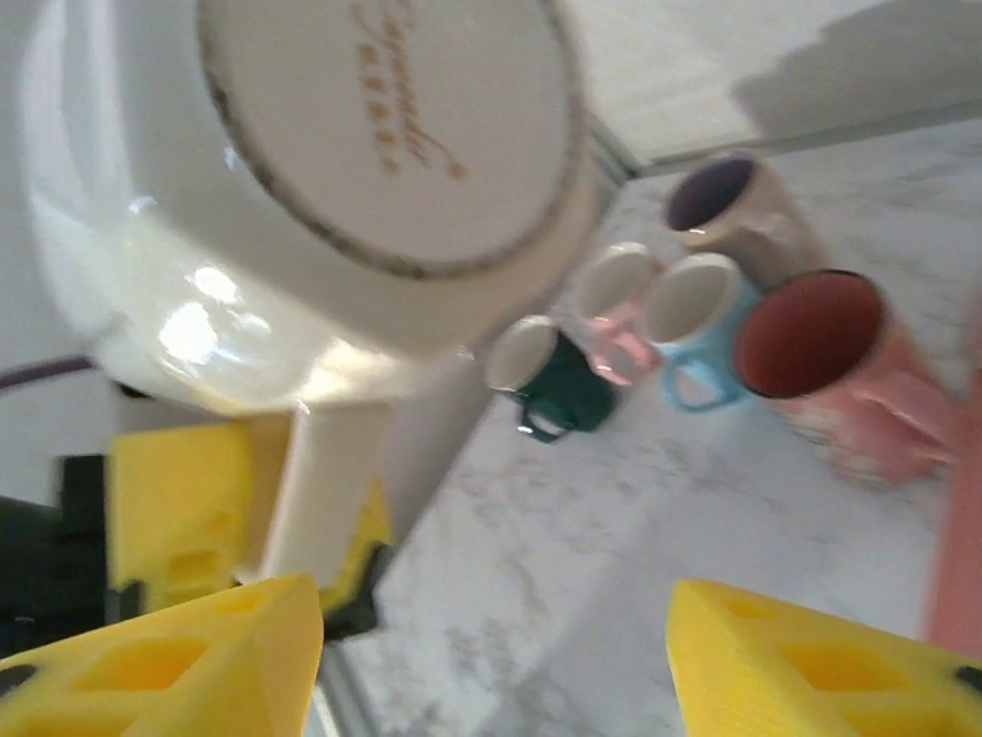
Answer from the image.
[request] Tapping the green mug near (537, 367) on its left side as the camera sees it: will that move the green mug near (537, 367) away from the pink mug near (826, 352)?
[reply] No.
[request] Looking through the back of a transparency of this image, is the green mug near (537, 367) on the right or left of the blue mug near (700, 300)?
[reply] Right.
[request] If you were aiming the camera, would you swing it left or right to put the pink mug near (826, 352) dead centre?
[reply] Right.
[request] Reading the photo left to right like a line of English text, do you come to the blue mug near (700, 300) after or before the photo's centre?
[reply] After.
